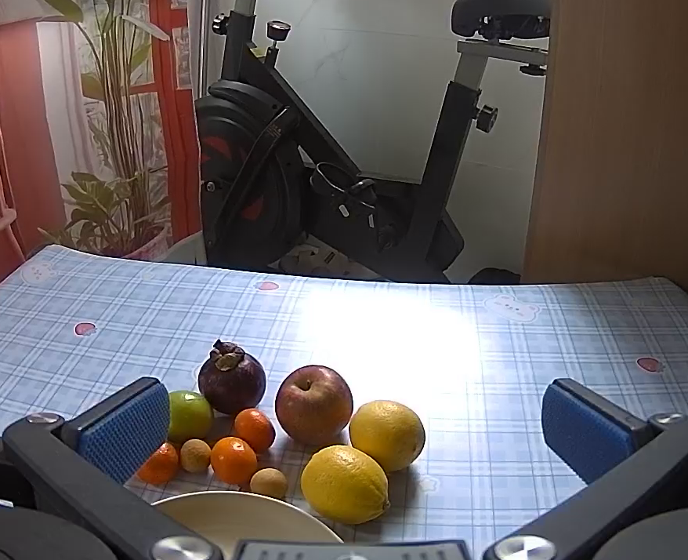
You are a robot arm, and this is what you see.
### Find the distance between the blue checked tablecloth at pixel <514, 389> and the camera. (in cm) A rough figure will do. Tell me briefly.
Around 55 cm.

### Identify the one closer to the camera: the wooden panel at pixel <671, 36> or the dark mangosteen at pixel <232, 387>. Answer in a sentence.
The closer one is the dark mangosteen.

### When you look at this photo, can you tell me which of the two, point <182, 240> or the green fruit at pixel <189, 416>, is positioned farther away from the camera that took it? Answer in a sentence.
Point <182, 240> is the farther one.

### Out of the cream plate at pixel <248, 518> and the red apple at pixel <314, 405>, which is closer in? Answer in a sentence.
That would be the cream plate.

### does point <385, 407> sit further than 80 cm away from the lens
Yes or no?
no

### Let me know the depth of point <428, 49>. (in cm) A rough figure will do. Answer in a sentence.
The depth is 140 cm.

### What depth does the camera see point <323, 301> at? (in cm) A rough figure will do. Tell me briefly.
Looks like 69 cm.

